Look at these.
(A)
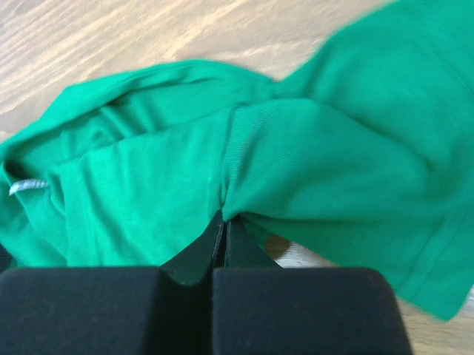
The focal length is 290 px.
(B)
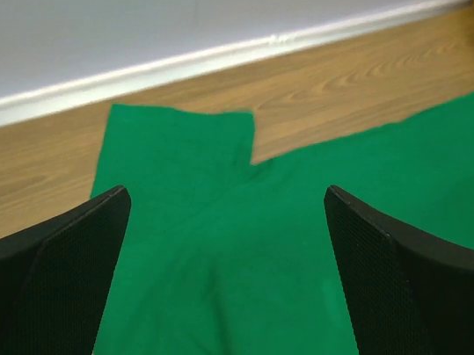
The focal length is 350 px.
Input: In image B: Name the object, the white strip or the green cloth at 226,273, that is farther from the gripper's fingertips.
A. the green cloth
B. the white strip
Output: B
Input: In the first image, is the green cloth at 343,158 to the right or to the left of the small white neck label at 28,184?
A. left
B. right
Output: B
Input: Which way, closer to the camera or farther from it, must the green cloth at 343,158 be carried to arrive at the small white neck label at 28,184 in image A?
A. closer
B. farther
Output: B
